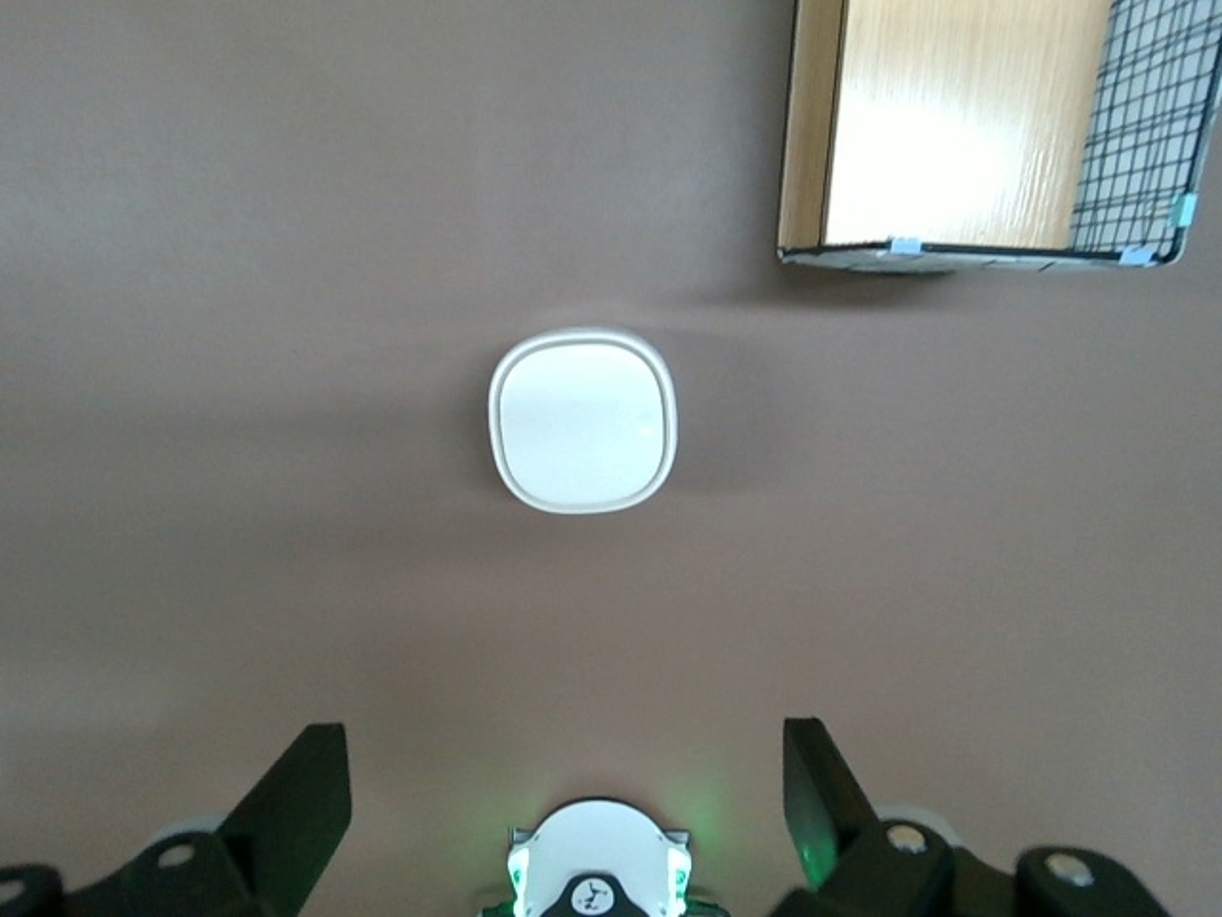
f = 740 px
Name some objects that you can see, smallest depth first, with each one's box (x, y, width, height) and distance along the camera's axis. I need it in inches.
1. black wire basket: [779, 0, 443, 273], 16.1 in
2. white plastic lid: [489, 329, 189, 185], 20.6 in

